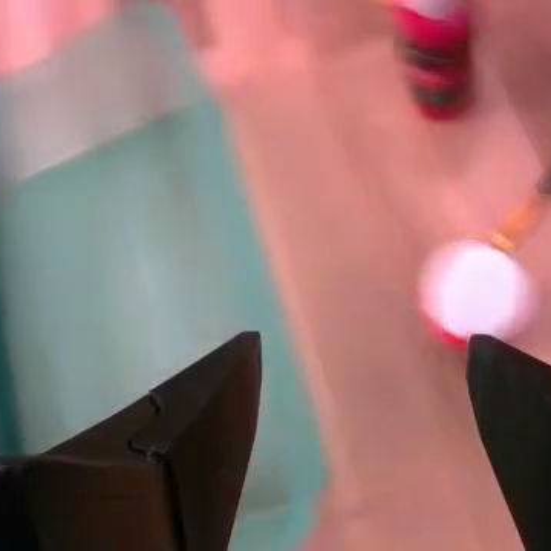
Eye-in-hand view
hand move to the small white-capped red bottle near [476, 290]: right by 3 cm, up by 1 cm, forward by 3 cm
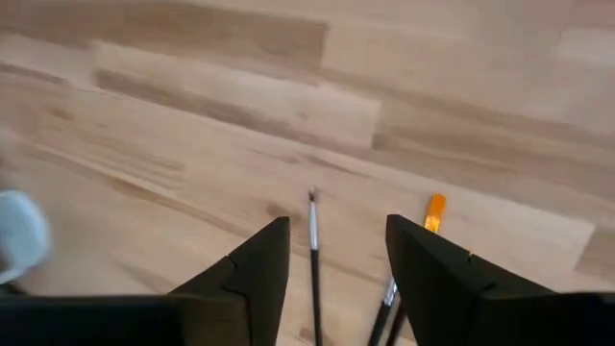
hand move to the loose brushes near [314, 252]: left by 1 cm, down by 10 cm, forward by 13 cm
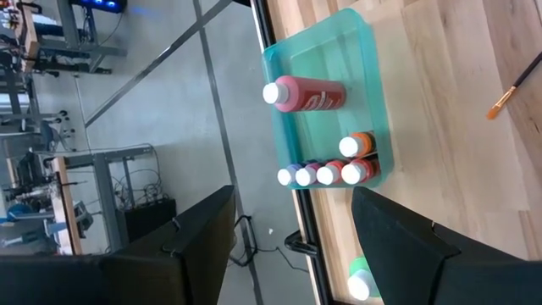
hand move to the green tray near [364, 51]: right by 13 cm, up by 6 cm, forward by 34 cm
